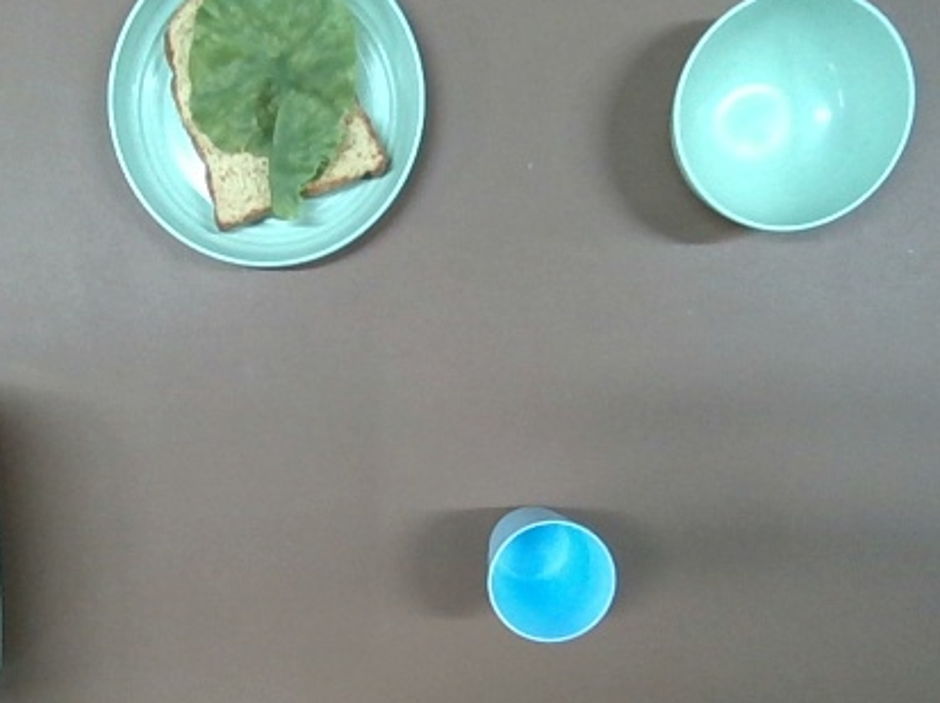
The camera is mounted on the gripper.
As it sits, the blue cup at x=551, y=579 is 8.1 cm tall.
